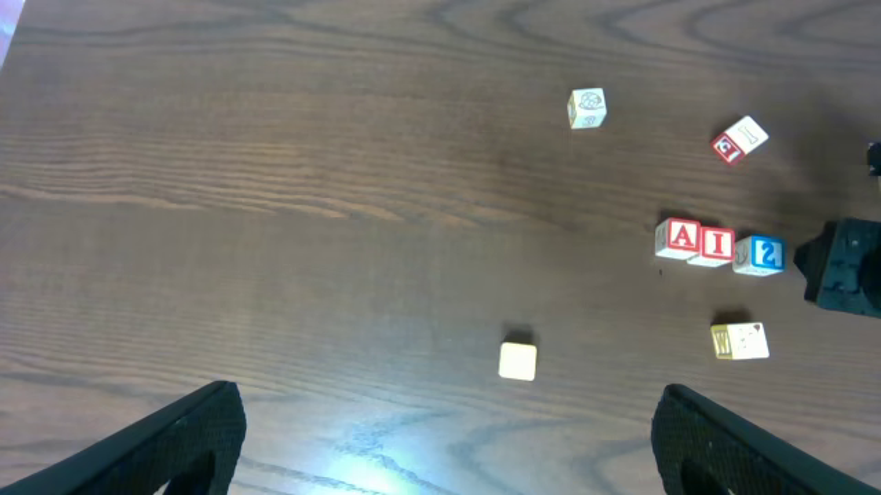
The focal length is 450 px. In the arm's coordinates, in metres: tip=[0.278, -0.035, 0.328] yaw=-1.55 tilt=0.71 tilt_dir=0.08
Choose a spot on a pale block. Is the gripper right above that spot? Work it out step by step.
Pale block: at (738, 338)
Where the gripper would land: (456, 373)
Offset right in the picture ≈ 0.245 m
Offset up in the picture ≈ 0.033 m
Picture right, in the arm's axes = (cos(yaw), sin(yaw)) = (cos(-1.55), sin(-1.55)) = (0.021, -1.000)
Picture up, in the arm's axes = (-sin(yaw), cos(yaw)) = (1.000, 0.021)
Move = offset right × picture right + offset up × picture up = 0.245 × (0.021, -1.000) + 0.033 × (1.000, 0.021) = (0.038, -0.244) m
Goal = tip + move = (0.278, -0.035) + (0.038, -0.244) = (0.316, -0.279) m
Length of the move = √(0.038² + (-0.244)²) = 0.247 m
Lined up (within 0.02 m)? 0.247 ≥ 0.02, so no
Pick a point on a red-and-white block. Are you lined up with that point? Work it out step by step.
Red-and-white block: at (717, 238)
Where the gripper would land: (456, 373)
Offset right in the picture ≈ 0.237 m
Offset up in the picture ≈ 0.122 m
Picture right, in the arm's axes = (cos(yaw), sin(yaw)) = (cos(-1.55), sin(-1.55)) = (0.021, -1.000)
Picture up, in the arm's axes = (-sin(yaw), cos(yaw)) = (1.000, 0.021)
Move = offset right × picture right + offset up × picture up = 0.237 × (0.021, -1.000) + 0.122 × (1.000, 0.021) = (0.127, -0.234) m
Goal = tip + move = (0.278, -0.035) + (0.127, -0.234) = (0.405, -0.269) m
Length of the move = √(0.127² + (-0.234)²) = 0.266 m
Lined up (within 0.02 m)? 0.266 ≥ 0.02, so no
